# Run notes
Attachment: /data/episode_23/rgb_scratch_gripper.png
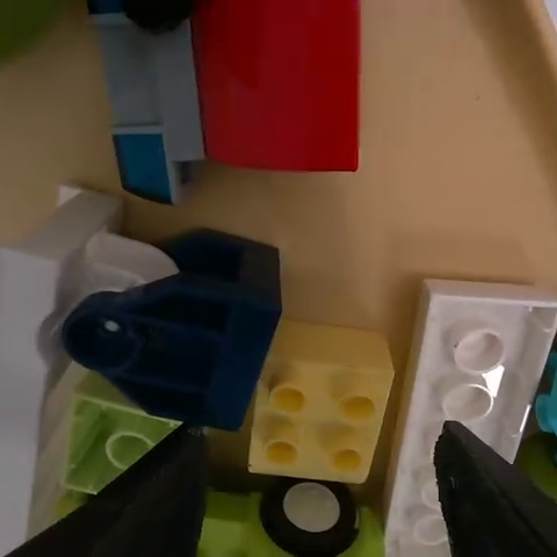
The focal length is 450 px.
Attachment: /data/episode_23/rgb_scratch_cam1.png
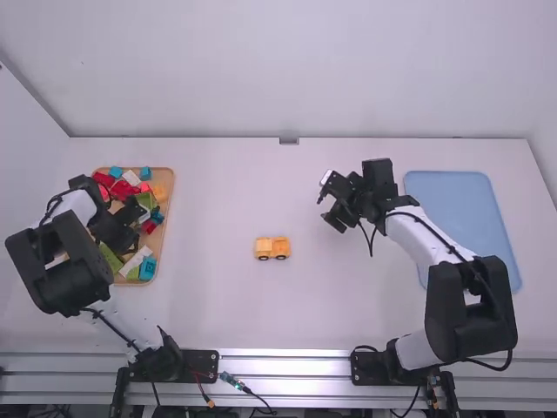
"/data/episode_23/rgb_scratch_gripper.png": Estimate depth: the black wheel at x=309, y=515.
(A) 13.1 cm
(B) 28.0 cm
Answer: A
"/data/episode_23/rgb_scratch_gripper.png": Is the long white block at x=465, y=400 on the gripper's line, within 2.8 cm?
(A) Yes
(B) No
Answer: B
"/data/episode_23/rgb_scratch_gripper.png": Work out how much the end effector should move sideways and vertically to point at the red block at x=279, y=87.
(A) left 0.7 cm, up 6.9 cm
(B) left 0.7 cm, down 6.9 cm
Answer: A
